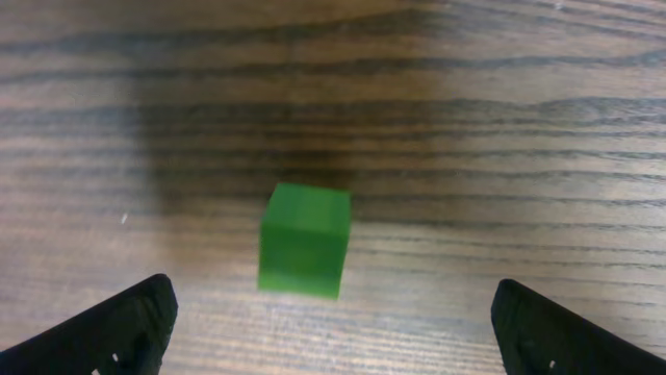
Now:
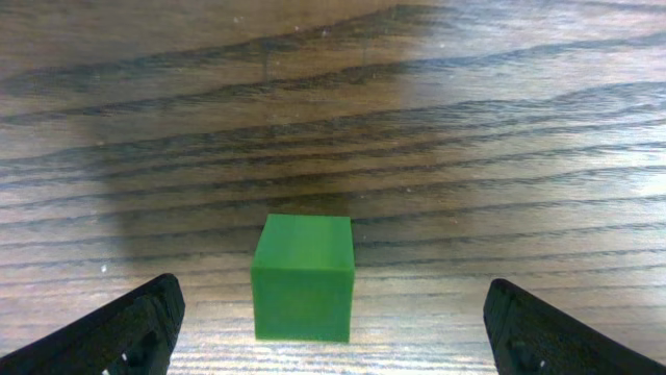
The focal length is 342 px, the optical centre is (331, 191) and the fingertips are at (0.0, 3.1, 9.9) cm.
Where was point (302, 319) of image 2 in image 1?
[298, 277]
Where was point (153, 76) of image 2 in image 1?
[190, 49]
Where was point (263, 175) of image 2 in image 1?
[277, 147]
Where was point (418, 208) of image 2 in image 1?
[410, 191]
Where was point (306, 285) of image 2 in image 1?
[307, 245]
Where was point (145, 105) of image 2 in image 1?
[180, 74]
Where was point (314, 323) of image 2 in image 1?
[308, 282]
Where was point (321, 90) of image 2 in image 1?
[335, 76]
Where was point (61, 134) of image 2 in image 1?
[102, 93]
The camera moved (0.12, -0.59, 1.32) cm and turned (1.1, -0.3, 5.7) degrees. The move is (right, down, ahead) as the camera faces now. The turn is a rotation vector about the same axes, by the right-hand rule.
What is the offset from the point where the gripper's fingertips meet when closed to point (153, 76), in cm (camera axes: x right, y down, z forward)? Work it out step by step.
Same point in image 1: (190, 49)
Lens distortion: small
Without the rotation = (190, 49) rotated by (-1.1, 0.3, -5.7) degrees = (180, 71)
Disparity in x = 180 - 153 = 27 px
Pixels from centre = 180 - 331 = -151 px
Depth = (focal length * move right - pixels from centre * move ahead) / disparity = (342 * 0.12 - (-151) * 1.32) / 27 = (41.04 - (-199.32)) / 27 = 240.36 / 27 = 8.9 cm
Right of the camera = (x - centre x) * depth / focal length = (153 - 331) * 8.9 / 342 = -4.6 cm
Down from the camera = (y - centre y) * depth / focal length = (76 - 191) * 8.9 / 342 = -3.0 cm
From the fingertips = (right, down, depth) - fingertips = (-4.6, -3.0, 8.9) - (0.0, 3.1, 9.9) = (-4.6, -6.1, -1.0) cm
Between the fingers? no
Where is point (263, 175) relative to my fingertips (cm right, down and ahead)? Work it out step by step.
Same point in image 1: (277, 147)
Lens distortion: small
Without the rotation = (277, 147) rotated by (-1.1, 0.3, -5.7) degrees = (275, 159)
Disparity in y = 159 - 175 = -16 px
Pixels from centre = 159 - 191 = -32 px
Depth = (focal length * move down - pixels from centre * move ahead) / disparity = (342 * (-0.59) - (-32) * 1.32) / (-16) = (-201.78 - (-42.24)) / (-16) = -159.54 / (-16) = 10.0 cm
Right of the camera = (x - centre x) * depth / focal length = (263 - 331) * 10.0 / 342 = -2.0 cm
Down from the camera = (y - centre y) * depth / focal length = (175 - 191) * 10.0 / 342 = -0.5 cm
From the fingertips = (right, down, depth) - fingertips = (-2.0, -0.5, 10.0) - (0.0, 3.1, 9.9) = (-2.0, -3.6, 0.1) cm
Between the fingers? no
